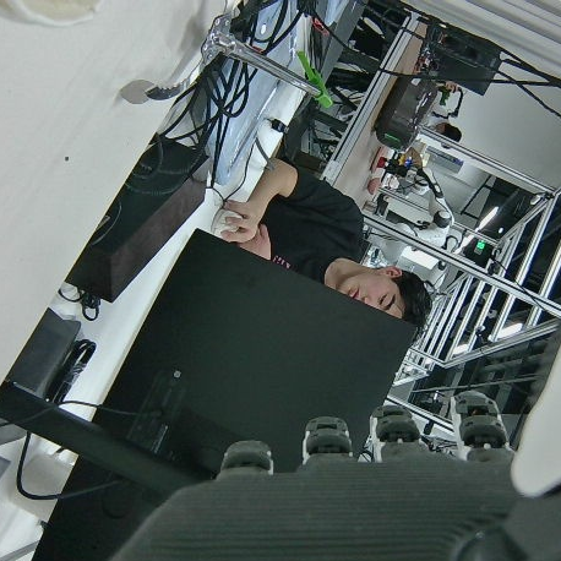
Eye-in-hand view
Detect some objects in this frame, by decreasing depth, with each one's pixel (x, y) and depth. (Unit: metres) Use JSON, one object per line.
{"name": "black electronic device", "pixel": [159, 195], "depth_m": 0.682}
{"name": "metal clamp", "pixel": [219, 41], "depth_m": 0.556}

